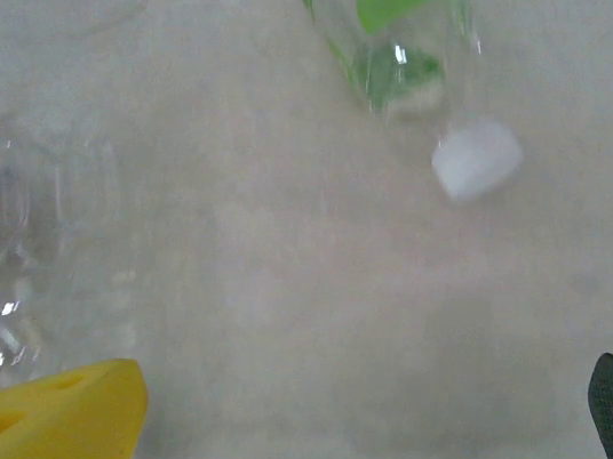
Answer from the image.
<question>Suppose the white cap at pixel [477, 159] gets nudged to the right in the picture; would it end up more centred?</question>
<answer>No</answer>
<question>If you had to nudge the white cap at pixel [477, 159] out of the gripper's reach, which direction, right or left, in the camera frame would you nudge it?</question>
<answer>Right</answer>
